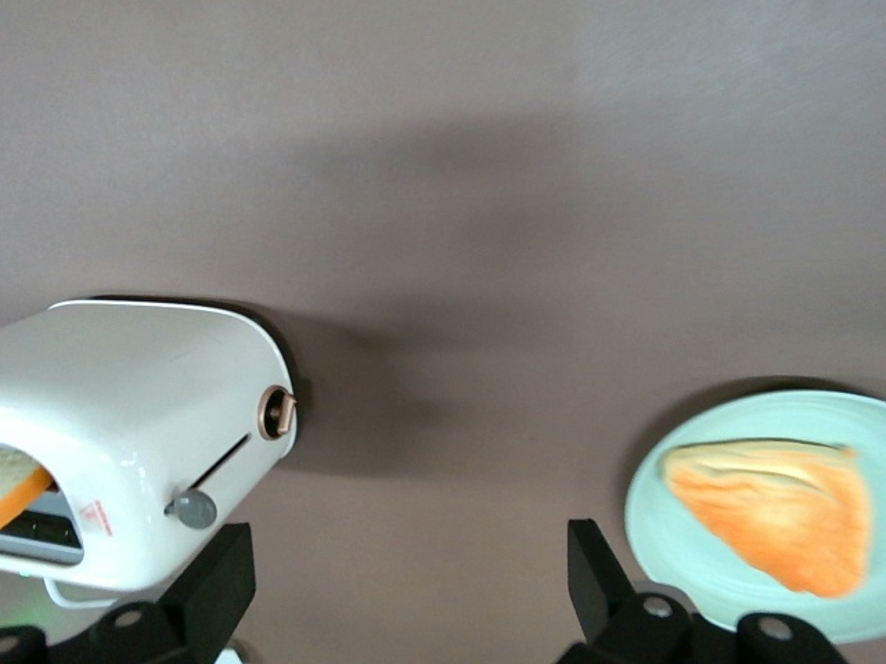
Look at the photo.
Prompt: How far is the copper dial @ 277,411 beyond where the jaws currently end, along the gripper axis in centimetres? Round it.
Response: 22 centimetres

Prompt: What's the sideways correction so the jaws line up with the copper dial @ 277,411 in centimetres? Round it.
Response: Left 11 centimetres

